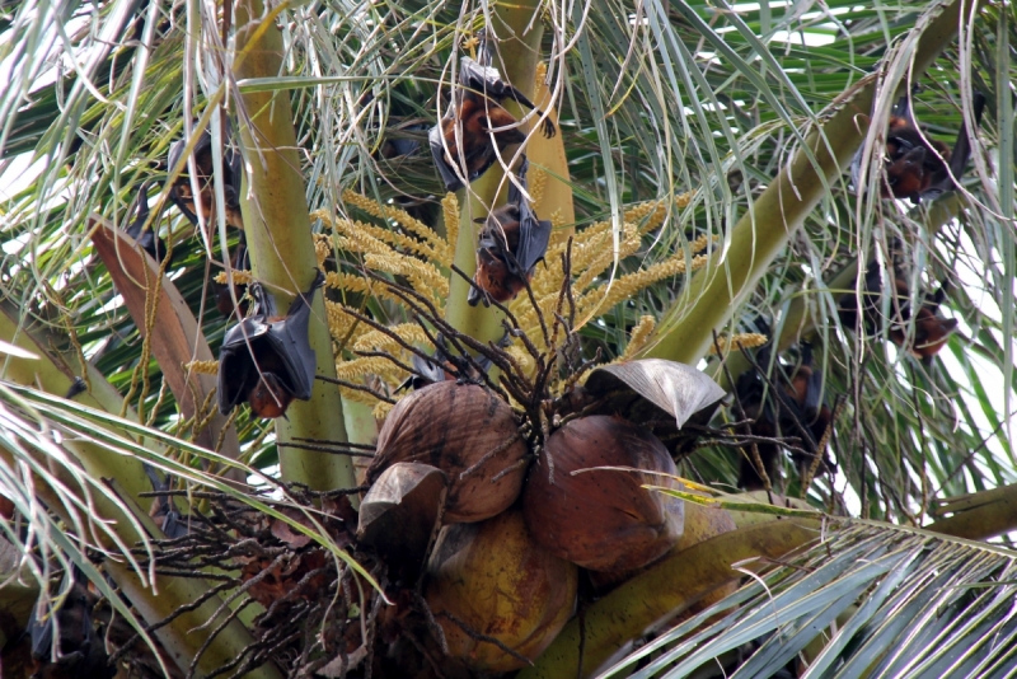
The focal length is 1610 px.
Say the depth of the hanging bat located at (509, 247). In metres, please. Number only. Answer: 2.18
Ignore everything else; how wide is the fibrous husk located at (603, 496)? In metres, please. Number only. Answer: 0.21
What is the longest dimension of the hanging bat located at (509, 247)? In metres, please. Number only. Answer: 0.20
How far is the brown coconut located at (498, 591) from me, looking through this camera? In metres, please. Number only. Answer: 2.10
Am I right that the brown coconut located at (498, 591) is wider than 0.4 metres? (yes/no) Answer: No.
